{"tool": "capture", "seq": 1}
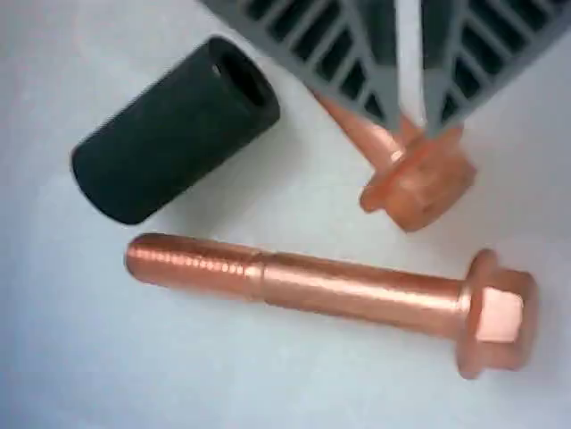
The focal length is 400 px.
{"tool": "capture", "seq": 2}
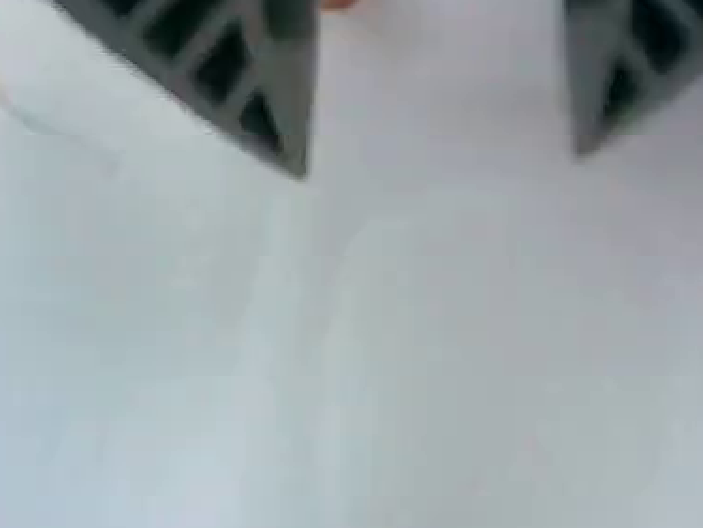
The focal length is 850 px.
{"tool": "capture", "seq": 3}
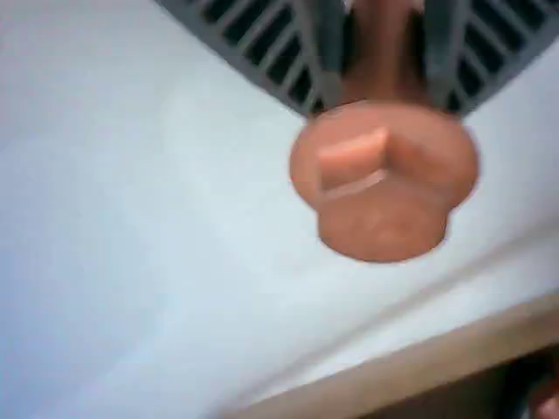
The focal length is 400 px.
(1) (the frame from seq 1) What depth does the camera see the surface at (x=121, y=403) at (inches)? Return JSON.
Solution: {"result_in": 5.4}
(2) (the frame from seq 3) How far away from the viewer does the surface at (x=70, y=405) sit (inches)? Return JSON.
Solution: {"result_in": 7.2}
